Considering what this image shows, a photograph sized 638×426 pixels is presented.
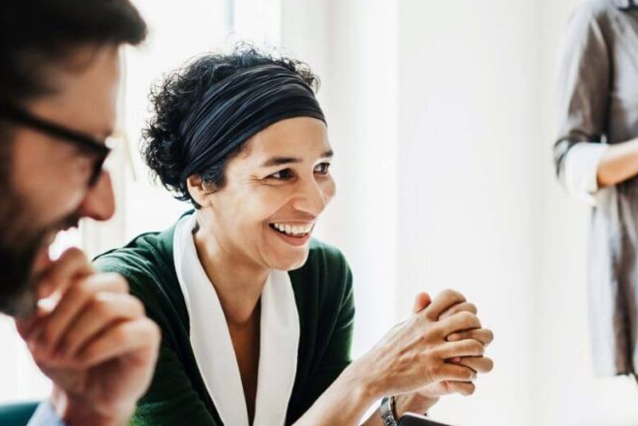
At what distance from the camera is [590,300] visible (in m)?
2.40

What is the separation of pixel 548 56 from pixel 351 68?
0.80 metres

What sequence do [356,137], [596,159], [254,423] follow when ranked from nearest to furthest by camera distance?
[254,423], [596,159], [356,137]

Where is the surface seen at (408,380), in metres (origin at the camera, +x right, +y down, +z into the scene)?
(0.13, 0.24, 1.44)

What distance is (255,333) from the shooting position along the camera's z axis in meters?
1.84

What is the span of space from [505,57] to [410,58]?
0.51 metres

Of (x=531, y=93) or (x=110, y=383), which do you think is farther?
(x=531, y=93)

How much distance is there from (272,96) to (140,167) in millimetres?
1309

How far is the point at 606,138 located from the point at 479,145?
4.01 ft

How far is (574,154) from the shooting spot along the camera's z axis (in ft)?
7.60

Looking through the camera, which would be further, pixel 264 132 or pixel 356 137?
pixel 356 137

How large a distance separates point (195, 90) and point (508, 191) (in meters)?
2.13

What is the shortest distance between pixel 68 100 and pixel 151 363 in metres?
0.28

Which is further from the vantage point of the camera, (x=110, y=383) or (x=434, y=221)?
(x=434, y=221)

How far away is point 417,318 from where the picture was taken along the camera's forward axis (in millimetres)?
1484

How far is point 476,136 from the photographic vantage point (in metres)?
3.62

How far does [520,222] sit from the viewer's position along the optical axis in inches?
148

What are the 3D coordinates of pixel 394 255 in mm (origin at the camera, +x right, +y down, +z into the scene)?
(248, 139, 3326)

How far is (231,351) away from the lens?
1.70 meters

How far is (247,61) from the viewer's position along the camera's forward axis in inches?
71.8

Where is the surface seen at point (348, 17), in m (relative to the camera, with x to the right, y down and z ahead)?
(0.10, -0.66, 3.47)

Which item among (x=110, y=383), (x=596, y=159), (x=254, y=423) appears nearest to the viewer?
(x=110, y=383)

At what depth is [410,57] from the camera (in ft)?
11.0
